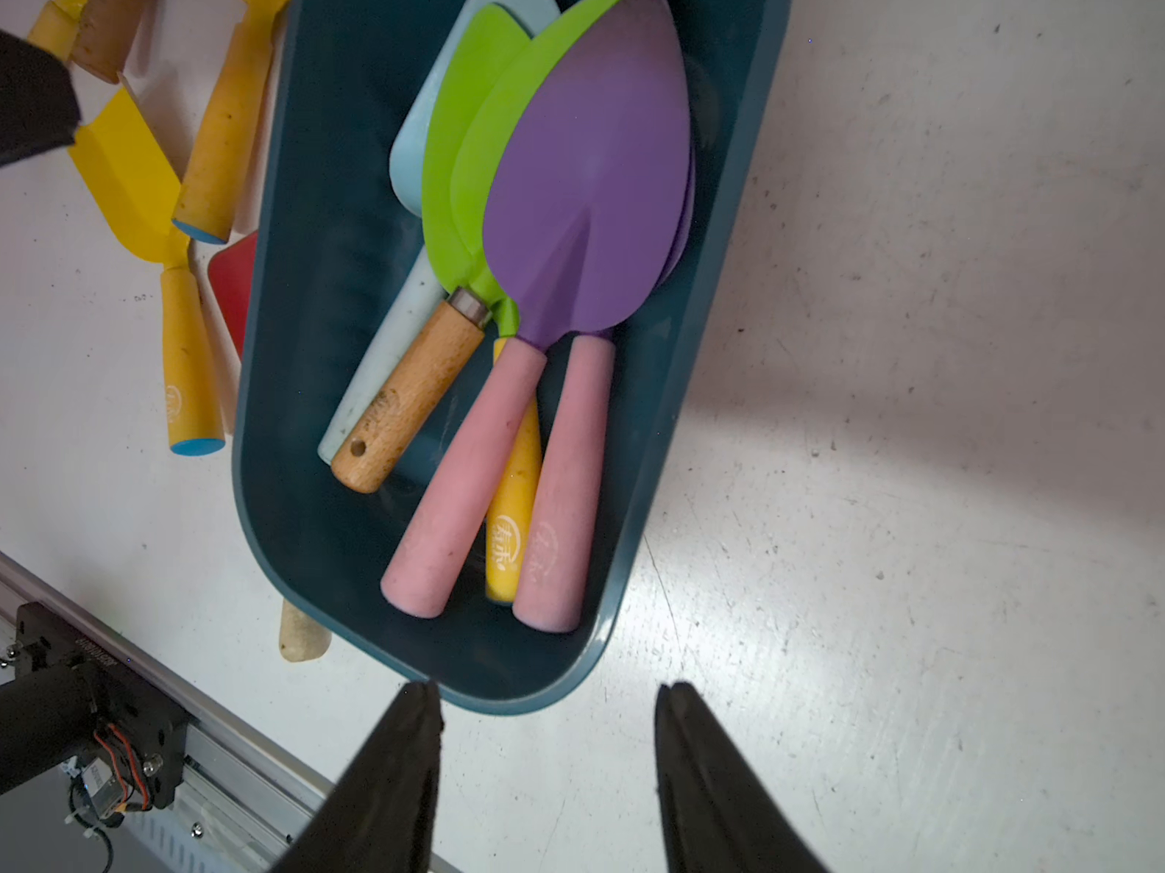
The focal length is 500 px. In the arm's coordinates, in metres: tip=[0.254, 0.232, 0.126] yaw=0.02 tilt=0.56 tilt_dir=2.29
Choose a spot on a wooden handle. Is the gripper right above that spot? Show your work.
Wooden handle: at (450, 337)
Spot straight below the gripper: (666, 550)
Error right in the picture ≈ -0.080 m
Error up in the picture ≈ 0.080 m
Picture right, in the arm's axes = (cos(yaw), sin(yaw)) = (cos(0.02), sin(0.02)) = (1.000, 0.020)
Picture up, in the arm's axes = (-sin(yaw), cos(yaw)) = (-0.020, 1.000)
Move = error right · picture right + error up · picture up = -0.080 · (1.000, 0.020) + 0.080 · (-0.020, 1.000) = (-0.082, 0.078) m
New position = tip + move = (0.254, 0.232) + (-0.082, 0.078) = (0.172, 0.310) m
Distance to move = √((-0.082)² + 0.078²) = 0.113 m
Lined up (within 0.02 m)? 0.113 ≥ 0.02, so no
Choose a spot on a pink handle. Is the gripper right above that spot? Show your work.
Pink handle: at (436, 543)
Spot straight below the gripper: (666, 550)
Error right in the picture ≈ -0.075 m
Error up in the picture ≈ 0.007 m
Picture right, in the arm's axes = (cos(yaw), sin(yaw)) = (cos(0.02), sin(0.02)) = (1.000, 0.020)
Picture up, in the arm's axes = (-sin(yaw), cos(yaw)) = (-0.020, 1.000)
Move = error right · picture right + error up · picture up = -0.075 · (1.000, 0.020) + 0.007 · (-0.020, 1.000) = (-0.075, 0.005) m
New position = tip + move = (0.254, 0.232) + (-0.075, 0.005) = (0.179, 0.237) m
Distance to move = √((-0.075)² + 0.005²) = 0.075 m
Lined up (within 0.02 m)? 0.075 ≥ 0.02, so no
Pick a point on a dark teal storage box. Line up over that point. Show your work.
Dark teal storage box: at (338, 246)
Spot straight below the gripper: (666, 550)
Error right in the picture ≈ -0.133 m
Error up in the picture ≈ 0.118 m
Picture right, in the arm's axes = (cos(yaw), sin(yaw)) = (cos(0.02), sin(0.02)) = (1.000, 0.020)
Picture up, in the arm's axes = (-sin(yaw), cos(yaw)) = (-0.020, 1.000)
Move = error right · picture right + error up · picture up = -0.133 · (1.000, 0.020) + 0.118 · (-0.020, 1.000) = (-0.135, 0.115) m
New position = tip + move = (0.254, 0.232) + (-0.135, 0.115) = (0.119, 0.347) m
Distance to move = √((-0.135)² + 0.115²) = 0.177 m
Lined up already (within 0.02 m)? 0.177 ≥ 0.02, so no
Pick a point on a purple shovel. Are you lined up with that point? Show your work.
Purple shovel: at (592, 172)
Spot straight below the gripper: (666, 550)
Error right in the picture ≈ -0.021 m
Error up in the picture ≈ 0.130 m
Picture right, in the arm's axes = (cos(yaw), sin(yaw)) = (cos(0.02), sin(0.02)) = (1.000, 0.020)
Picture up, in the arm's axes = (-sin(yaw), cos(yaw)) = (-0.020, 1.000)
Move = error right · picture right + error up · picture up = -0.021 · (1.000, 0.020) + 0.130 · (-0.020, 1.000) = (-0.024, 0.130) m
New position = tip + move = (0.254, 0.232) + (-0.024, 0.130) = (0.230, 0.362) m
Distance to move = √((-0.024)² + 0.130²) = 0.132 m
Lined up (within 0.02 m)? 0.132 ≥ 0.02, so no
